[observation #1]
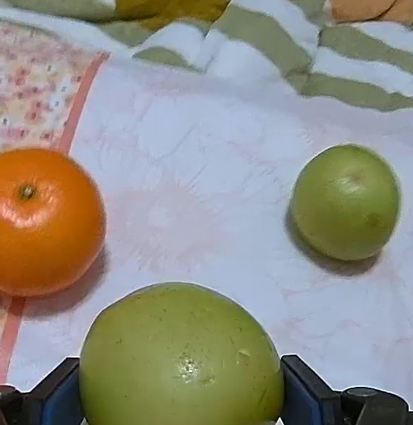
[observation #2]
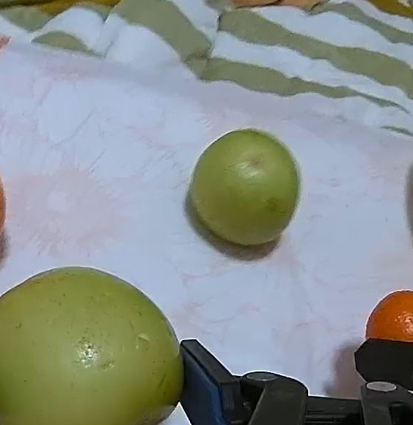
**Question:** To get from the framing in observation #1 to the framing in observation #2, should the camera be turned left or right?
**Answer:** right

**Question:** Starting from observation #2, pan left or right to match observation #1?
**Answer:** left

